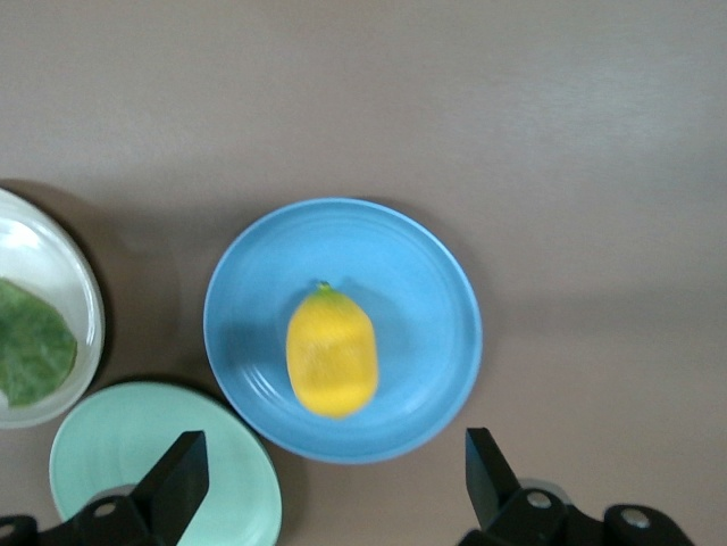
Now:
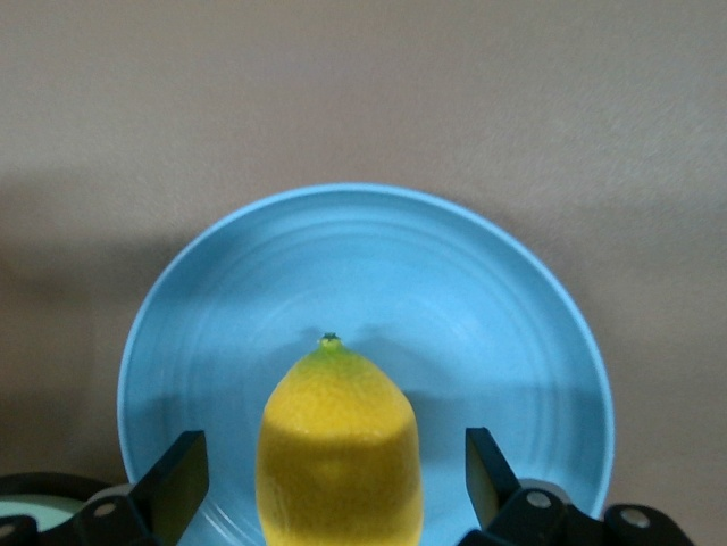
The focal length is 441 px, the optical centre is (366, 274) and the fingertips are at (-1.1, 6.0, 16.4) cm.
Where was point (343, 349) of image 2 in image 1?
[332, 290]
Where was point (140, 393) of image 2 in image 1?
[215, 318]
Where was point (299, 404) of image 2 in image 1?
[308, 317]
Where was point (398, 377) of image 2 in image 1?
[364, 306]
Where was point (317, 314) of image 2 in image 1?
[317, 270]
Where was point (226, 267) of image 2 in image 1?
[264, 243]
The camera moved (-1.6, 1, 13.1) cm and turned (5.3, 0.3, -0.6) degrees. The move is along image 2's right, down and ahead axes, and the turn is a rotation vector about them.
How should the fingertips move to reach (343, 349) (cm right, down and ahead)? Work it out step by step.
Same point in image 1: (332, 290)
Lens distortion: small
Without the rotation = (332, 290) rotated by (-5.3, -0.3, 0.6) degrees = (329, 331)
Parallax in y = 331 - 349 = -18 px
Pixels from centre = 331 - 274 = 57 px
Depth = (focal length × move down - pixels from centre × move ahead) / parallax = (441 × 1 - 57 × 13.1) / (-18) = (441 - 746.7) / (-18) = -305.7 / (-18) = 17.0 cm
Right of the camera = (x - centre x) × depth / focal length = (343 - 366) × 17.0 / 441 = -0.9 cm
Down from the camera = (y - centre y) × depth / focal length = (349 - 274) × 17.0 / 441 = 2.9 cm
Offset = (right, down, depth) - fingertips = (-0.9, 2.9, 17.0) - (-1.1, 6.0, 16.4) = (0.2, -3.1, 0.6) cm
If I closed now, would that point be between the fingertips? no
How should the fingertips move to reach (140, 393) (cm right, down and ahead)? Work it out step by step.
Same point in image 1: (215, 318)
Lens distortion: small
Without the rotation = (215, 318) rotated by (-5.3, -0.3, 0.6) degrees = (210, 358)
Parallax in x = 210 - 140 = 70 px
Pixels from centre = 210 - 366 = -156 px
Depth = (focal length × move right - pixels from centre × move ahead) / parallax = (441 × (-1.6) - (-156) × 13.1) / 70 = (-705.6 - (-2043.6)) / 70 = 1338 / 70 = 19.1 cm
Right of the camera = (x - centre x) × depth / focal length = (140 - 366) × 19.1 / 441 = -9.8 cm
Down from the camera = (y - centre y) × depth / focal length = (393 - 274) × 19.1 / 441 = 5.2 cm
Offset = (right, down, depth) - fingertips = (-9.8, 5.2, 19.1) - (-1.1, 6.0, 16.4) = (-8.7, -0.8, 2.7) cm
If I closed now, would that point be between the fingertips? no
